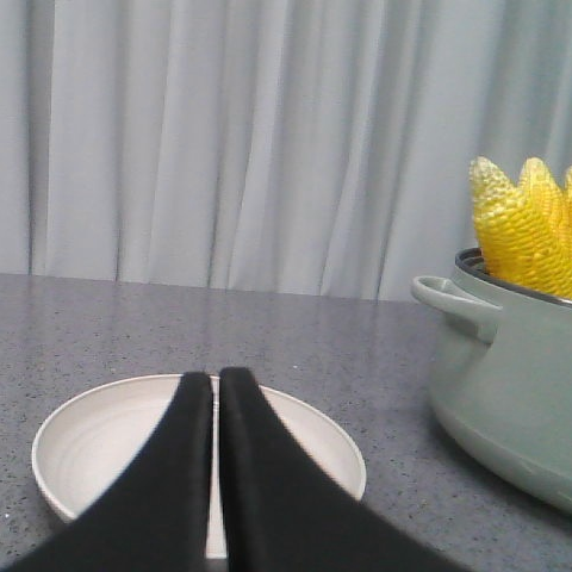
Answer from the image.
Query: The corn at [524, 255] needs to end up where the pale green electric pot at [518, 378] is; how far left/right, up/down and forward/back should it go by the camera's axes? Answer in millimeters. Count right and down and forward as positive.
Result: [-12, 73, -17]
Query: Versus the white plate at [92, 435], is the corn further right or further left in the image?
Result: right
Query: Which vertical direction in the frame moves the gripper toward the white plate at [92, 435]?
Result: down
